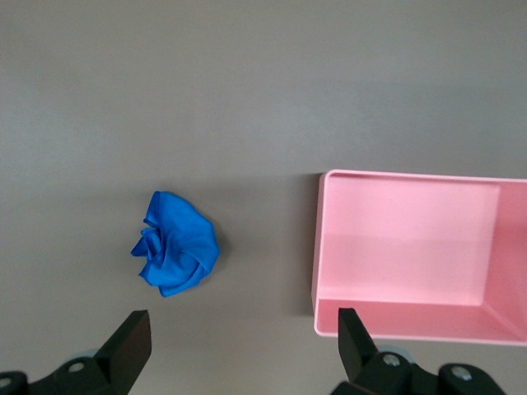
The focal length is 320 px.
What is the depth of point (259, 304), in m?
0.569
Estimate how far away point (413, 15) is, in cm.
49.6
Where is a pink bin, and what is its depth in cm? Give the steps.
Position in the image: (423, 253)
Edge pixels: (418, 338), (426, 175)
Apparent size = √((426 - 418)² + (338 - 175)²) = 163 px
Physical size ≈ 25.7 cm
Depth = focal length · physical size / apparent size = 320 · 25.7 / 163 = 50.5 cm
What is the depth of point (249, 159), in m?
0.532
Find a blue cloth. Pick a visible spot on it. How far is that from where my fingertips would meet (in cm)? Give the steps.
Where the fingertips would meet: pixel (244, 314), depth ≈ 16.4 cm
Blue cloth: pixel (179, 248), depth ≈ 52.6 cm
Forward = object depth - fingertip depth = 52.6 - 16.4 = 36.2 cm
Right of the fingertips ≈ -13.0 cm
Down from the fingertips ≈ 2.3 cm
Total distance = √(forward² + right² + down²) = √(36.2² + (-13.0)² + 2.3²) = 38.5 cm
